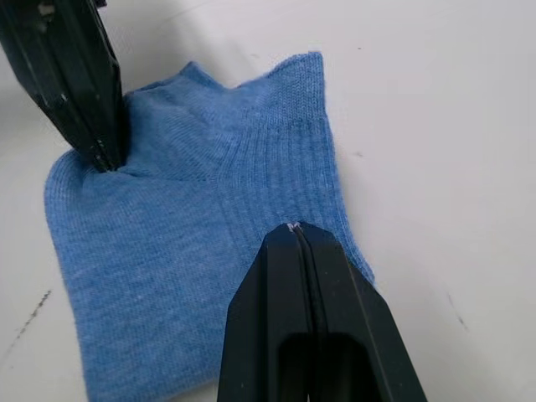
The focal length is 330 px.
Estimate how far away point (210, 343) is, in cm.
8.4
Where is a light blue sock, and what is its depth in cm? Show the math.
Position in the image: (157, 236)
Opposite edges: (58, 259), (340, 192)
Apparent span = √((340 - 58)² + (259 - 192)²) = 290 px
Real span ≈ 8.9 cm
Depth = focal length × real span / apparent span = 330 × 8.9 / 290 = 10.1 cm
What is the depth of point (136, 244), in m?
0.100
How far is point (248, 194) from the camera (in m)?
0.109
